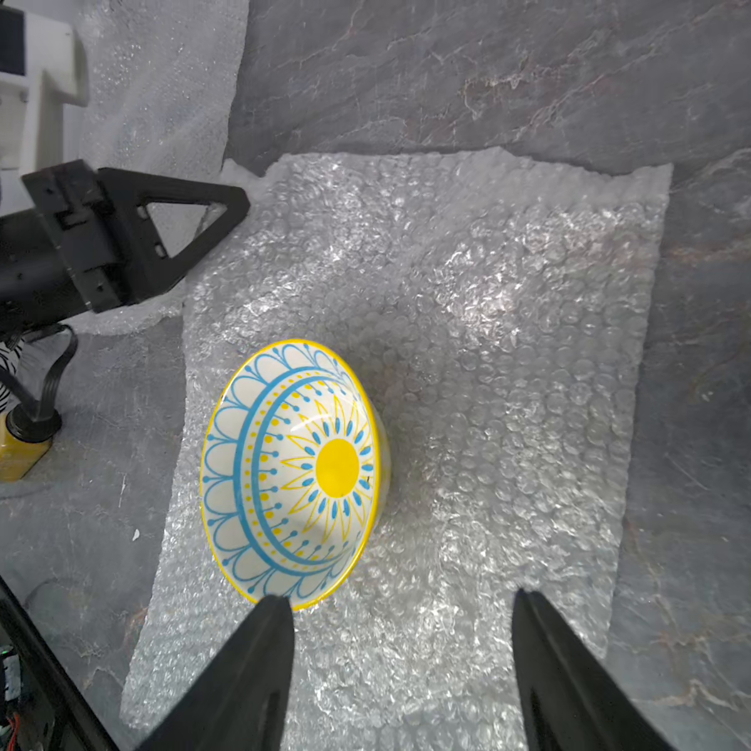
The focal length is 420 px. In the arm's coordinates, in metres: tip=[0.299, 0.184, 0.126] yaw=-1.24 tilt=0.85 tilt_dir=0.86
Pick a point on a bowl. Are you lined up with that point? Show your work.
Bowl: pixel (293, 468)
Where the gripper would land, going straight down: (531, 550)
Offset right in the picture: about -0.133 m
Offset up in the picture: about 0.035 m
Picture right, in the arm's axes = (cos(yaw), sin(yaw)) = (cos(-1.24), sin(-1.24)) = (0.325, -0.946)
Picture up, in the arm's axes = (-sin(yaw), cos(yaw)) = (0.946, 0.325)
Move = offset right * picture right + offset up * picture up = -0.133 * (0.325, -0.946) + 0.035 * (0.946, 0.325) = (-0.010, 0.137) m
Target = tip + move = (0.299, 0.184) + (-0.010, 0.137) = (0.289, 0.321) m
Length of the move = sqrt((-0.010)^2 + 0.137^2) = 0.137 m
Lined up (within 0.02 m)? 0.137 >= 0.02, so no
